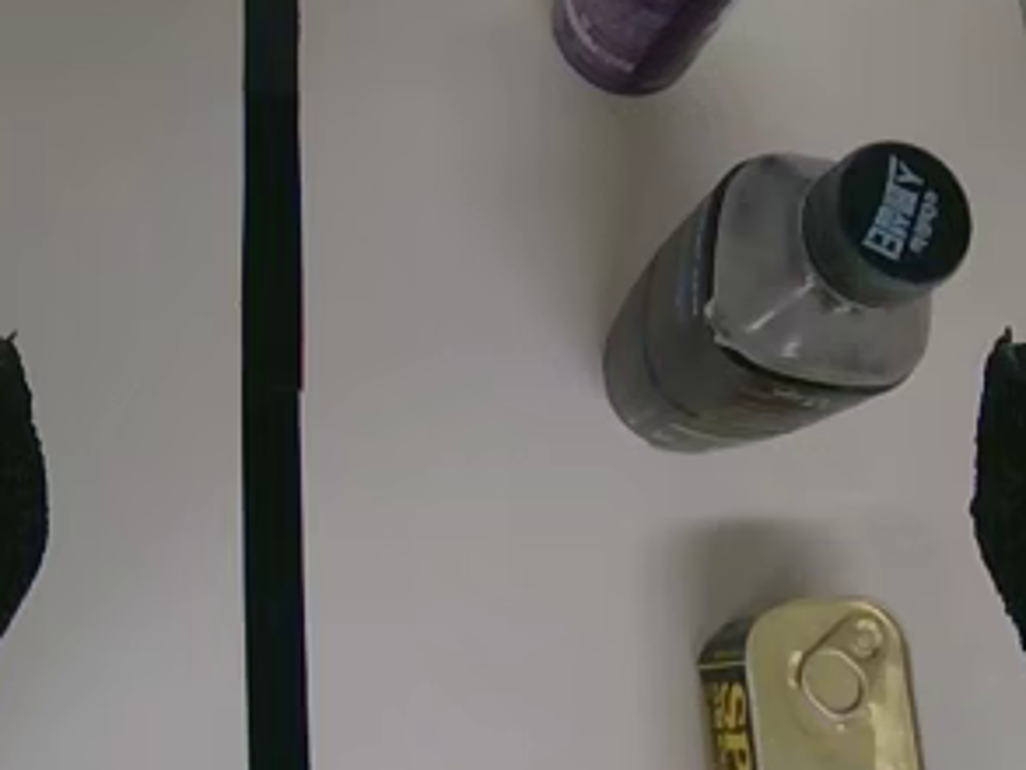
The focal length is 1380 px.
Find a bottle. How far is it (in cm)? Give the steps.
Position in the image: (782, 306)
Endpoints: (735, 169), (831, 410)
Size in the image = √((831 − 735)² + (410 − 169)²) = 259 px
Physical size ≈ 7.2 cm
Distance = focal length × physical size / size in the image = 1380 × 7.2 / 259 = 38.4 cm
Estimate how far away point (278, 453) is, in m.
0.443
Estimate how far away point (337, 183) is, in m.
0.475
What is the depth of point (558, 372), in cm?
47.7
